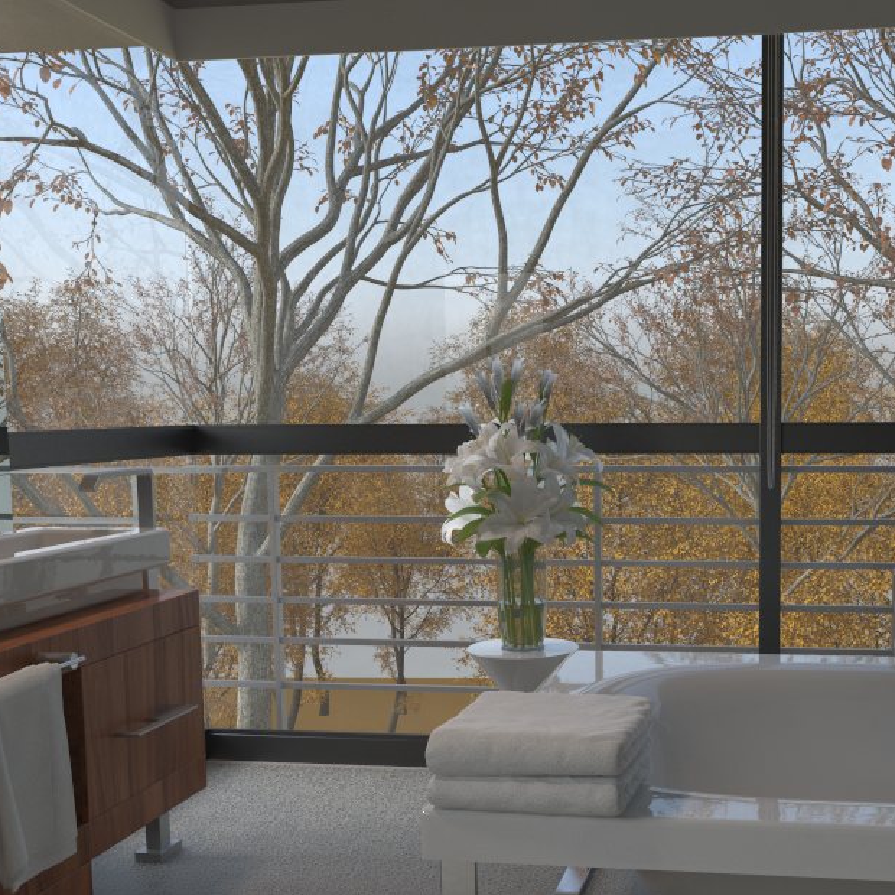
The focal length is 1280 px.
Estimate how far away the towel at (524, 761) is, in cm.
212.5
